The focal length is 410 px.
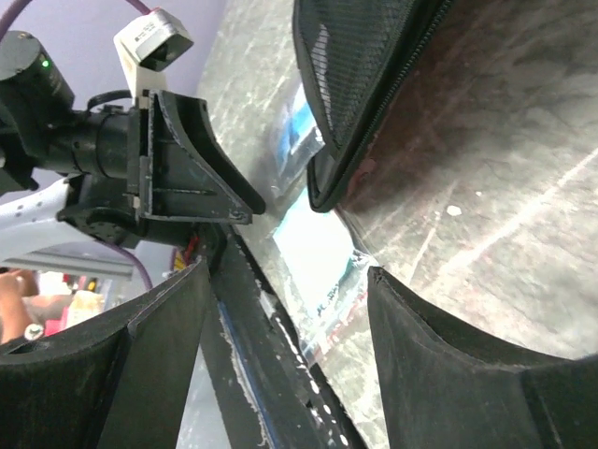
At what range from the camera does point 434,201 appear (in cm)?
21.9

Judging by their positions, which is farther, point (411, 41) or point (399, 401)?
point (411, 41)

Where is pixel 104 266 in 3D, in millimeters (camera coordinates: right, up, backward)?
(-365, -78, -757)

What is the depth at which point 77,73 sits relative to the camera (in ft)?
2.111

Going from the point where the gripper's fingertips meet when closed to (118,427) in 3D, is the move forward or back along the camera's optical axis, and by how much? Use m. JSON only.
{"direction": "back", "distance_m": 0.071}

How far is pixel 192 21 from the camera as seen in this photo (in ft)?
2.192

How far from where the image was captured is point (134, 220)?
1.444 ft

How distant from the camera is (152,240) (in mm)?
480

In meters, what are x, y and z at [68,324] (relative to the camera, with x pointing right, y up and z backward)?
(-0.585, -0.252, -1.025)

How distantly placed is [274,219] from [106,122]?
0.160 meters

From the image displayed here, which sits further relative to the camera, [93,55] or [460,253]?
[93,55]

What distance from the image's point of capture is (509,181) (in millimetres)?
185

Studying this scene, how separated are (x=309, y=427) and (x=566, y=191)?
205 mm

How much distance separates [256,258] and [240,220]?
0.191 feet

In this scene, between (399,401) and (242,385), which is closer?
(399,401)

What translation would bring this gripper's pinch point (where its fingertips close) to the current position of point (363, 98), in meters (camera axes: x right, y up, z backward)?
(0.035, 0.077, -0.041)

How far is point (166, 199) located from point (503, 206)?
0.813ft

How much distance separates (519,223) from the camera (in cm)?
17.8

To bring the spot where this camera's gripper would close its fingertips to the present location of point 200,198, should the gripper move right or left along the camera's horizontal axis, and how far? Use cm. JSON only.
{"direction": "left", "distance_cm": 7.5}

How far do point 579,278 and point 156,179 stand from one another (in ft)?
0.932

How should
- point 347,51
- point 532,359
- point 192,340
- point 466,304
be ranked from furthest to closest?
point 347,51, point 466,304, point 192,340, point 532,359

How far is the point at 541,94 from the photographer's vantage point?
18.1cm

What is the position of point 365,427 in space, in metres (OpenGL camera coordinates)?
(0.038, -0.114, -0.228)

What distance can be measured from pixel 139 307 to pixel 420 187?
17.4 cm

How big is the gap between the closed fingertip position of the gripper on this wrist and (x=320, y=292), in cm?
13.7

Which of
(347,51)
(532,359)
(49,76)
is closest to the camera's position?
(532,359)

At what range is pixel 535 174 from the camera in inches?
6.91
